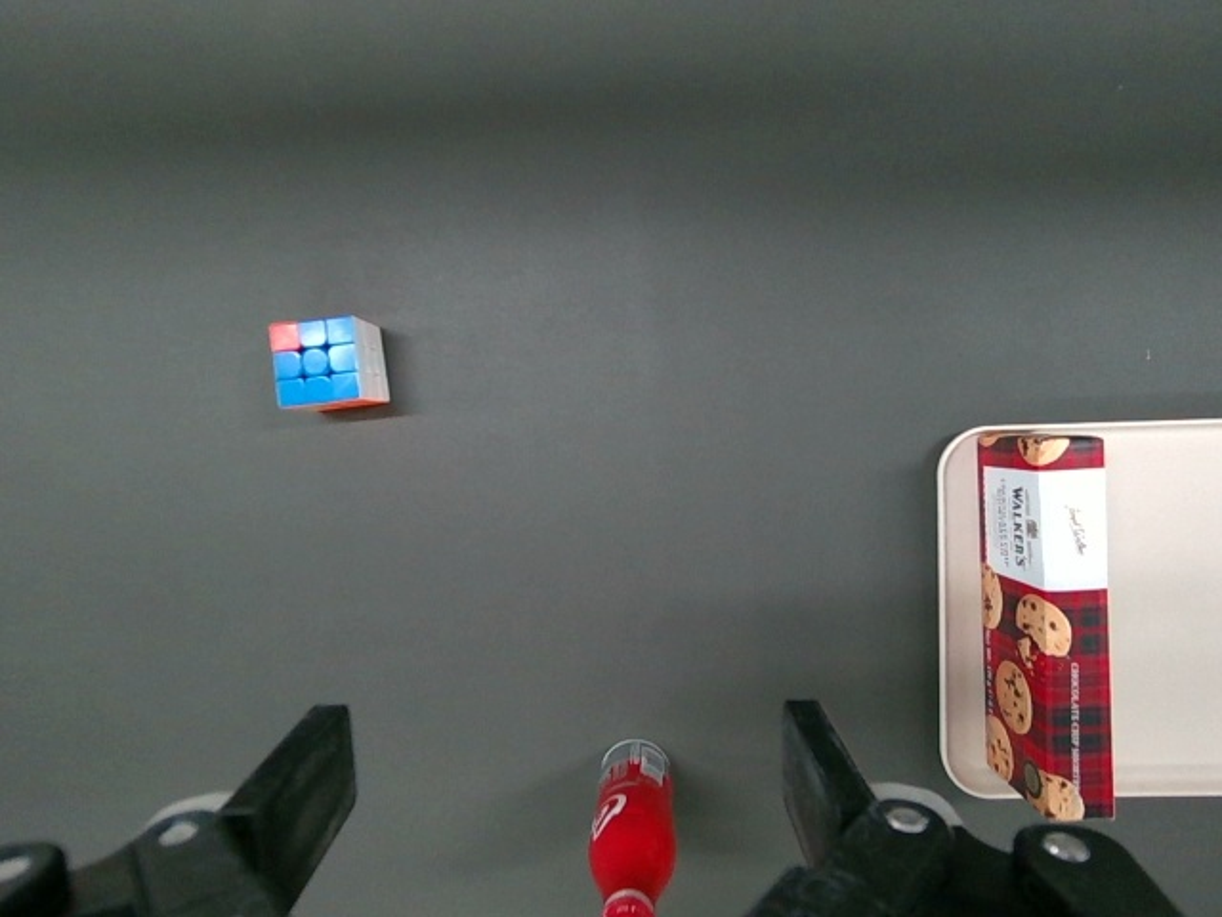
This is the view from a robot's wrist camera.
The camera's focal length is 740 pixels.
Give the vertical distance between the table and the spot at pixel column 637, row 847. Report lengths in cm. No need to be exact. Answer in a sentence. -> It's 14 cm up.
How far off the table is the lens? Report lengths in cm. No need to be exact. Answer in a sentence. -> The camera is at 53 cm.
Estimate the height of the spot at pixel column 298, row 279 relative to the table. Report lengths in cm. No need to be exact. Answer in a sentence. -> It's 0 cm up.
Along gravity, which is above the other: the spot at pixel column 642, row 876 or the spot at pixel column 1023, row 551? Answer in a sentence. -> The spot at pixel column 642, row 876 is higher.
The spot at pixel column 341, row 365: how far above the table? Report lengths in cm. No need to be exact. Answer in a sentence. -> It's 5 cm up.
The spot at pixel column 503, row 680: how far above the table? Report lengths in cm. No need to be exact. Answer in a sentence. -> It's 0 cm up.
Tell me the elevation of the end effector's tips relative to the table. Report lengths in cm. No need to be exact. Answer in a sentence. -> I'd estimate 37 cm.
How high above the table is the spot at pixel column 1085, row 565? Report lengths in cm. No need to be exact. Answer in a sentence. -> It's 9 cm up.
